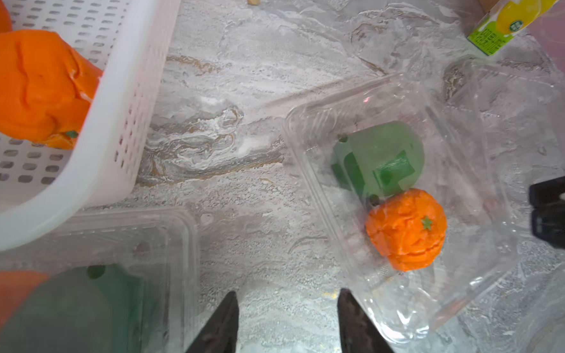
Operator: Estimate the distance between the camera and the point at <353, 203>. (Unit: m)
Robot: The point at <353, 203> sits about 0.217 meters away.
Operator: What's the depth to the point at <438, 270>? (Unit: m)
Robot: 0.208 meters or so.
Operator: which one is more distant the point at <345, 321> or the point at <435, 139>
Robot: I think the point at <435, 139>.
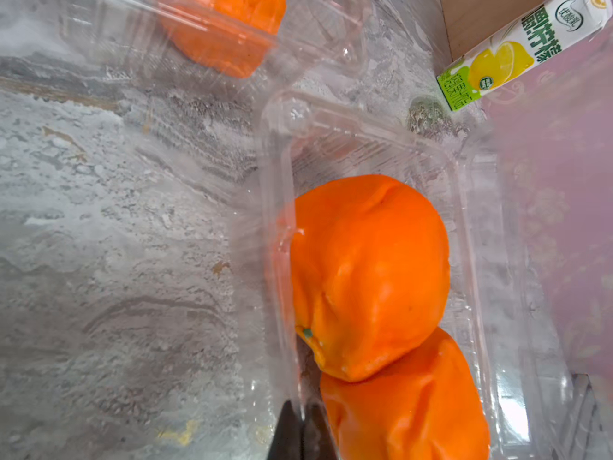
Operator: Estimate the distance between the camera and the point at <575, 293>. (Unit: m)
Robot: The point at <575, 293> sits about 0.473 meters away.
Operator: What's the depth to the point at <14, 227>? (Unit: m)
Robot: 0.101 meters or so.
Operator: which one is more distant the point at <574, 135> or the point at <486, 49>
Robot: I think the point at <574, 135>.
